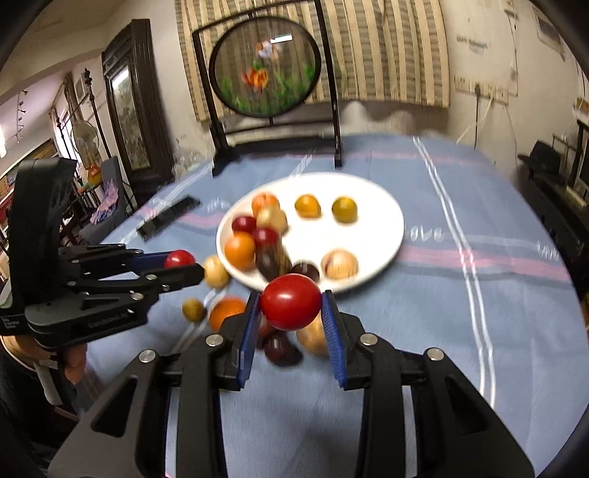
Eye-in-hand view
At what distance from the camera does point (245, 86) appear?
48.3 cm
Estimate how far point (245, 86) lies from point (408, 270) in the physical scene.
56.1 cm
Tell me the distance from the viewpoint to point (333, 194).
37.4 cm
